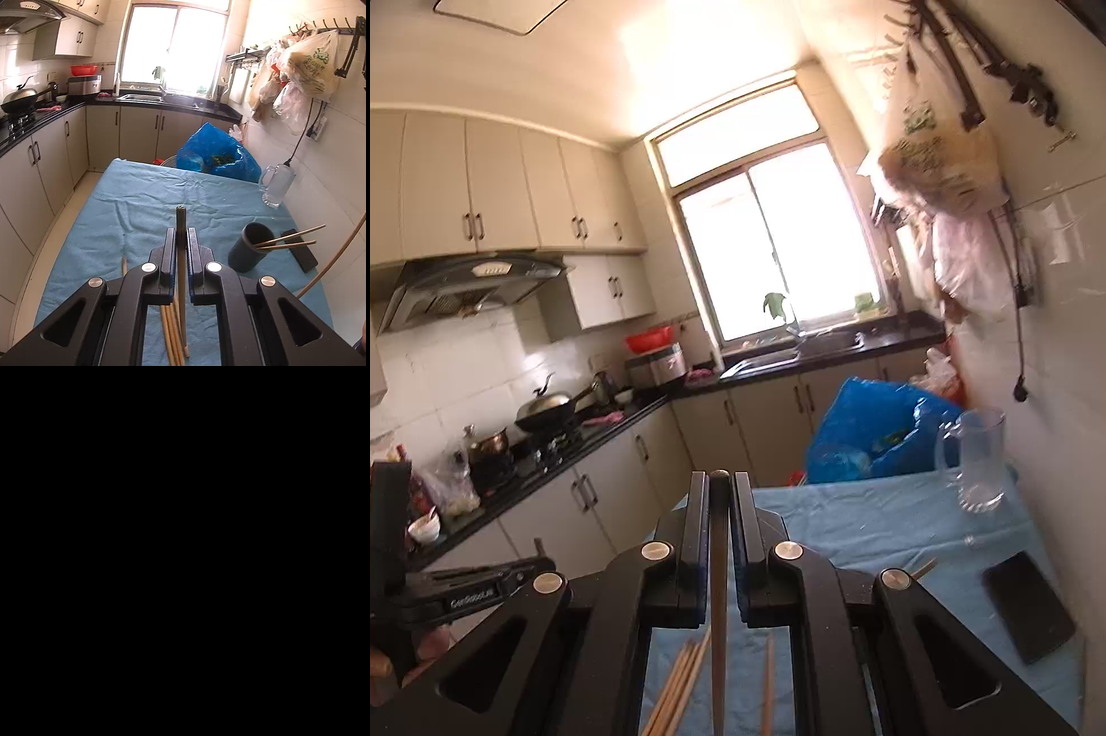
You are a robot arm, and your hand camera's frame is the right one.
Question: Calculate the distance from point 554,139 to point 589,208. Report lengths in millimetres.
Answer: It comes to 551 mm.

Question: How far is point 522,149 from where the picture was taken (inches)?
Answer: Approximately 52.4 in.

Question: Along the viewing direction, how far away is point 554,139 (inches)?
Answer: I'd say 61.5 in.

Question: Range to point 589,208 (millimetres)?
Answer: Depth: 1775 mm.

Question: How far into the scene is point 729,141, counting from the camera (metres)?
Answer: Approximately 2.023 m.

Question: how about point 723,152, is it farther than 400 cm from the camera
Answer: nope

